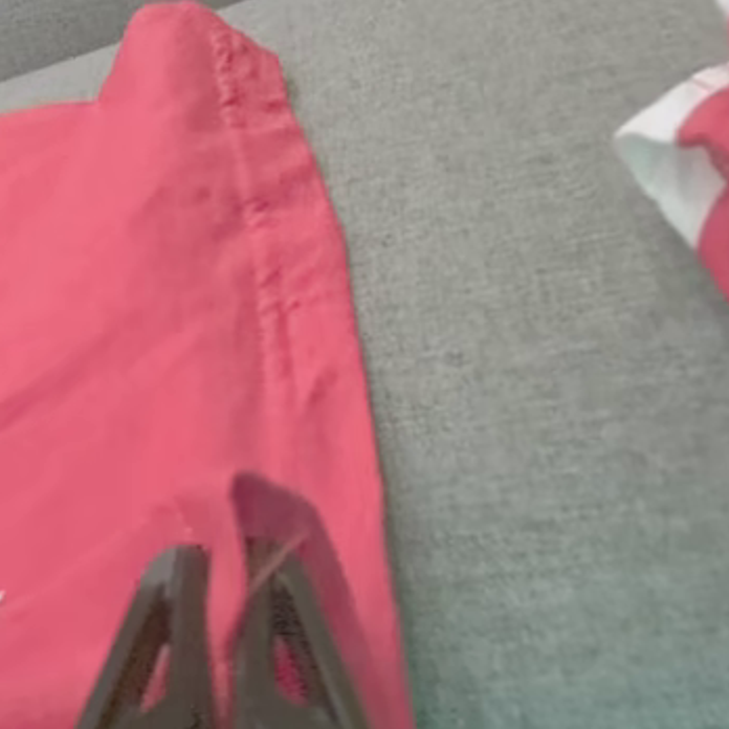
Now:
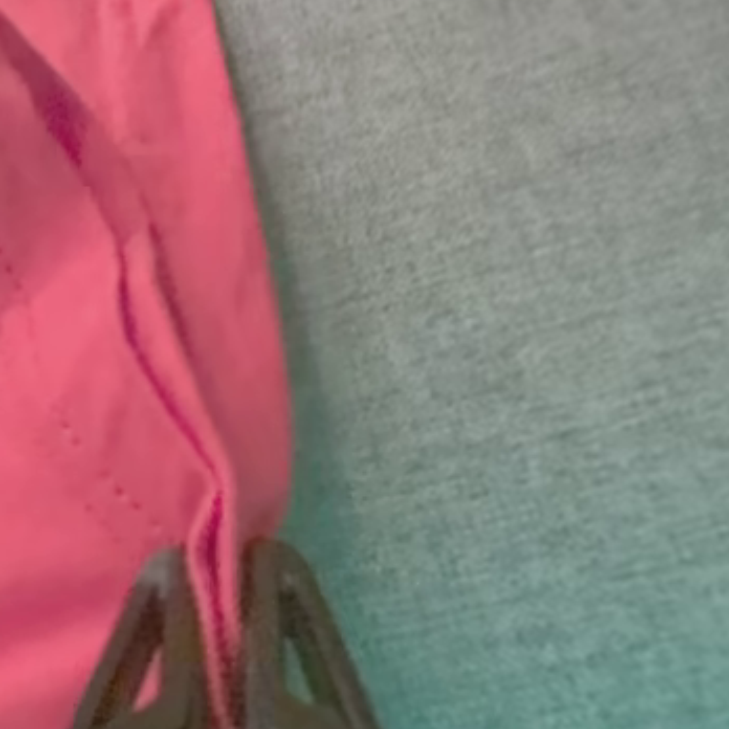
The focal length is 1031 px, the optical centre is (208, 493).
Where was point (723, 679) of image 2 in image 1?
out of view
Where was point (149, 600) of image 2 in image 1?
on the gripper
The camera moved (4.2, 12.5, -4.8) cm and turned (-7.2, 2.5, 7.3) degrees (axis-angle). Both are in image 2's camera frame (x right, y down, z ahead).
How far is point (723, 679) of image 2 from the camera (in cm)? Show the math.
In image 1: out of view, so can't triangulate
Depth: about 10.2 cm
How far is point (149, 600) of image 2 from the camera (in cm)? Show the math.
In image 1: it moves with the camera, so can't triangulate
Depth: about 9.6 cm
